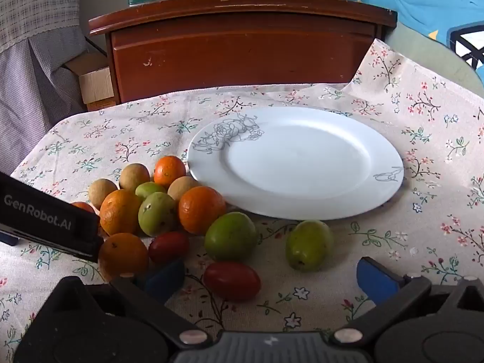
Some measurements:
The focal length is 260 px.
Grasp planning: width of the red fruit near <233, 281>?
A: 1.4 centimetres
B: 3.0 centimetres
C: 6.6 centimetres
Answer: B
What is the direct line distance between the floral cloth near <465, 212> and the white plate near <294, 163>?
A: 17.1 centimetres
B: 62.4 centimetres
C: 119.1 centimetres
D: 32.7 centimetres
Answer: A
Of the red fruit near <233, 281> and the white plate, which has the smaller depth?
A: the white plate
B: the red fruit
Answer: B
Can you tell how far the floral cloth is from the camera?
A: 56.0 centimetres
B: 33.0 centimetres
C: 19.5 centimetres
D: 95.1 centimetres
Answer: C
